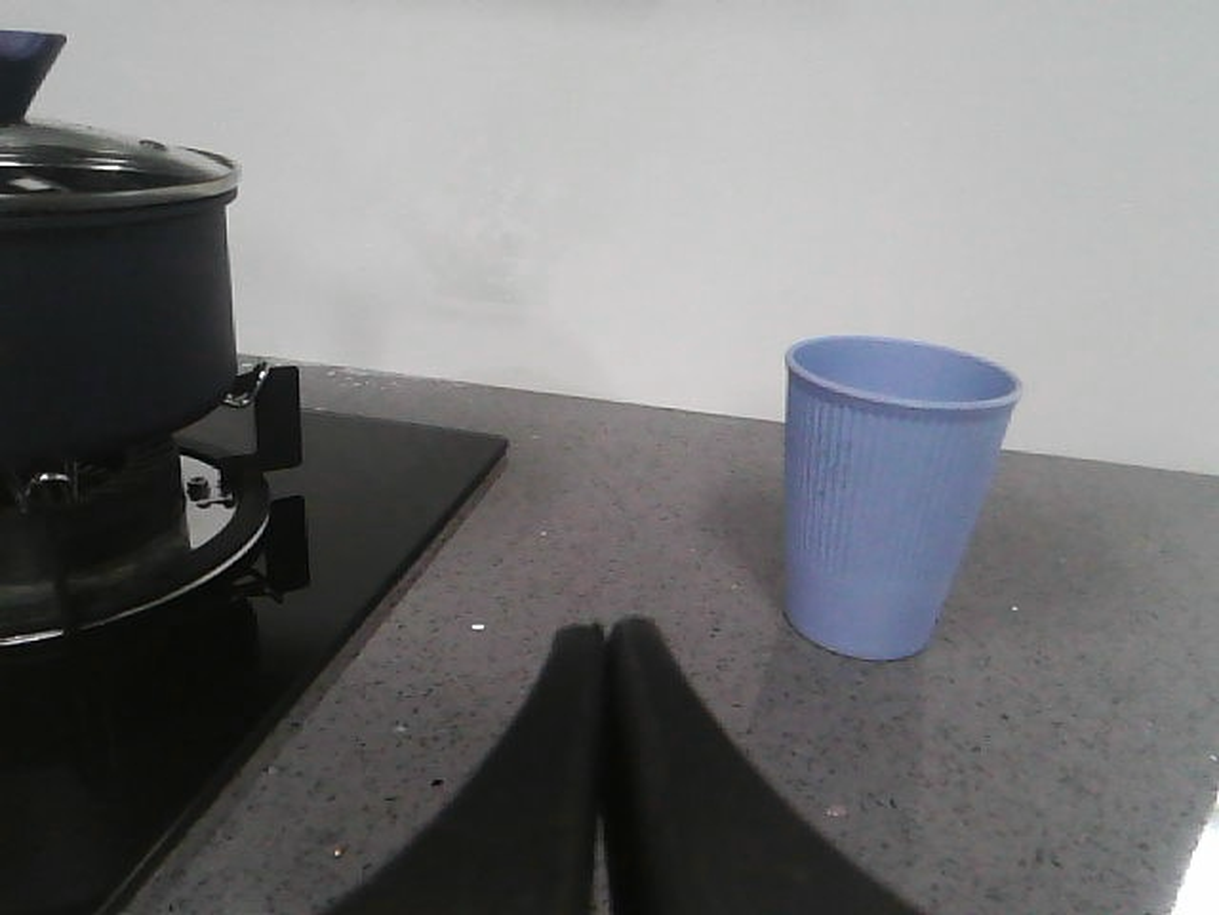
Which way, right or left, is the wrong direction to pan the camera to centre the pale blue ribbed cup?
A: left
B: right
A
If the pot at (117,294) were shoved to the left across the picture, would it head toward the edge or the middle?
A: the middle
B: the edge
B
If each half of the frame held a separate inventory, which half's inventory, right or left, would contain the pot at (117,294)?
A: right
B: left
B
